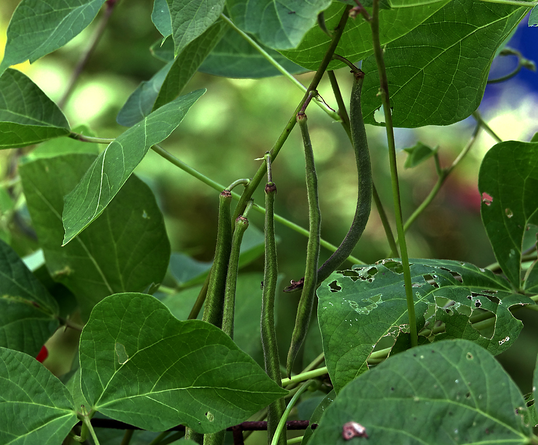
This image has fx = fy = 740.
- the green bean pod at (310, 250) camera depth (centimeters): 29.6
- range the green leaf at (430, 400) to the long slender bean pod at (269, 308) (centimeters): 7.4
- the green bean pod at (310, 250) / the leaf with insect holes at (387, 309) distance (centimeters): 4.5
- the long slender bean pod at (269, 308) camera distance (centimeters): 29.6
